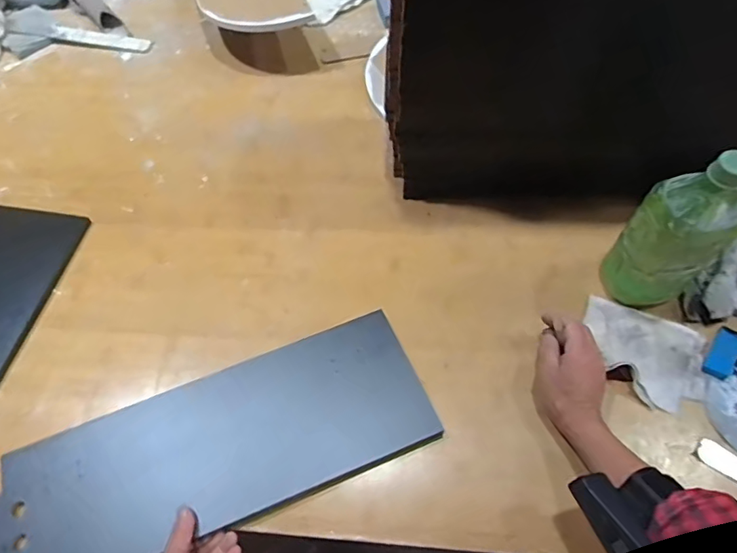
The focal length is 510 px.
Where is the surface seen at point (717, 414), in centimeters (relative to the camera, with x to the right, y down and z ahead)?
(36.7, 14.5, 56.4)

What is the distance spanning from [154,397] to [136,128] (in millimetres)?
456

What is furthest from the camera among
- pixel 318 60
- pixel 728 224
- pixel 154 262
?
pixel 318 60

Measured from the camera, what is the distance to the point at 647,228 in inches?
21.59

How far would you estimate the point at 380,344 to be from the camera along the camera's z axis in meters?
0.58

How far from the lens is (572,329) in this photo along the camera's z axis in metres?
0.56

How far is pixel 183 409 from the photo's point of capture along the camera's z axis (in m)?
0.56

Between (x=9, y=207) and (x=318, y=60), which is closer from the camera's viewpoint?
(x=9, y=207)

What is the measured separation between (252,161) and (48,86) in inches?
16.84

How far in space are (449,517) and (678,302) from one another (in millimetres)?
374

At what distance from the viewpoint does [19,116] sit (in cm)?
81.4

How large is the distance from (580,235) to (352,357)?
1.092 feet

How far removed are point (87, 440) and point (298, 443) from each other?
23.0 cm

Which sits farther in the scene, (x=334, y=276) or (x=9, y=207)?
(x=9, y=207)

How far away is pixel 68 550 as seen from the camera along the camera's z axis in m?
0.47

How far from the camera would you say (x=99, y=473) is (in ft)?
1.70

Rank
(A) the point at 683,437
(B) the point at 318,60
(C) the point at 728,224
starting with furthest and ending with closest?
(B) the point at 318,60
(A) the point at 683,437
(C) the point at 728,224

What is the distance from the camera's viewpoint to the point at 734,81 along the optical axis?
623 millimetres

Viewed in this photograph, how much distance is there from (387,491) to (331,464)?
0.06 meters

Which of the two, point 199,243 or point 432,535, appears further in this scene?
point 199,243

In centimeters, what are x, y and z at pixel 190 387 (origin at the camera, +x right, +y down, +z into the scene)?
(-20.5, 12.7, 57.8)

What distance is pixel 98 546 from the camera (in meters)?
0.47

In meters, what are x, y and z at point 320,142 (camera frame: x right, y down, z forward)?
(-0.074, -0.202, 0.762)
